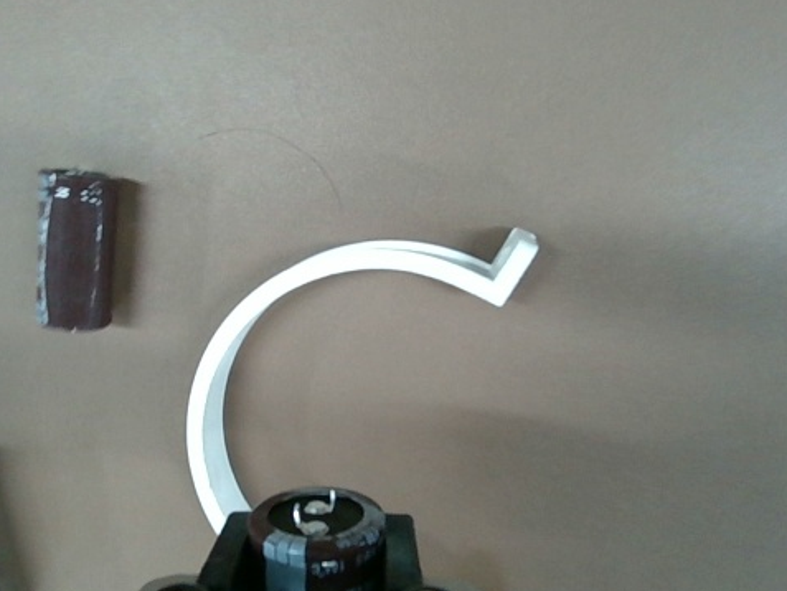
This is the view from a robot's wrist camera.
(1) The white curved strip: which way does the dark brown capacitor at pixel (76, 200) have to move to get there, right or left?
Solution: Right
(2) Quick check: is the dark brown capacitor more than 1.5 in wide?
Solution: No
